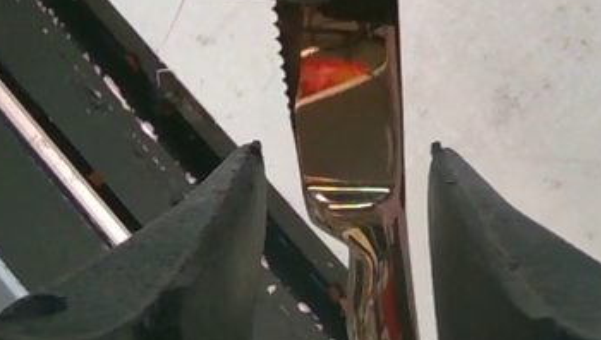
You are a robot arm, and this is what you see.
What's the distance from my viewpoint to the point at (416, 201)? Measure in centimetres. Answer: approx. 32.7 cm
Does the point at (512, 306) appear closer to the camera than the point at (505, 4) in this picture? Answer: yes
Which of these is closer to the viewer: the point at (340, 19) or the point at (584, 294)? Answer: the point at (584, 294)
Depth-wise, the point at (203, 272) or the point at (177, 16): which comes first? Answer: the point at (203, 272)
